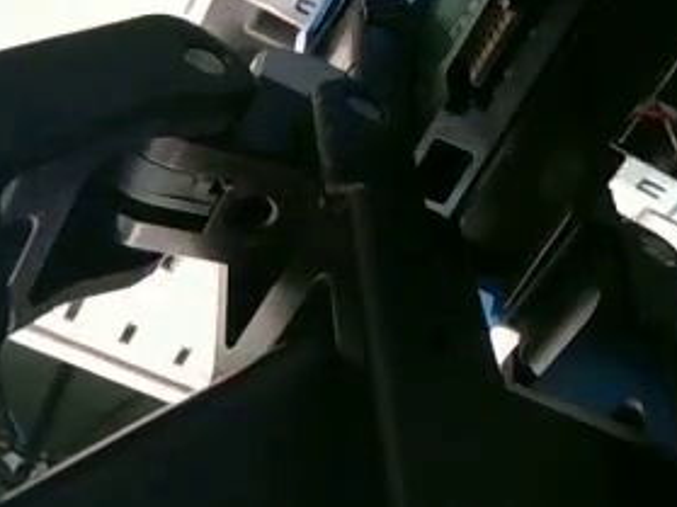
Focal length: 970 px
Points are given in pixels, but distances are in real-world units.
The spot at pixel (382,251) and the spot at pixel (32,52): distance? 0.041 metres
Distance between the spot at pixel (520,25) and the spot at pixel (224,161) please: 0.040 metres
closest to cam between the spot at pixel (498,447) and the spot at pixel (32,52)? the spot at pixel (498,447)
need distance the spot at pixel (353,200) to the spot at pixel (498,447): 0.032 metres
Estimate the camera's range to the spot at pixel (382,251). 0.092 metres
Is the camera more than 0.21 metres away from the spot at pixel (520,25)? no
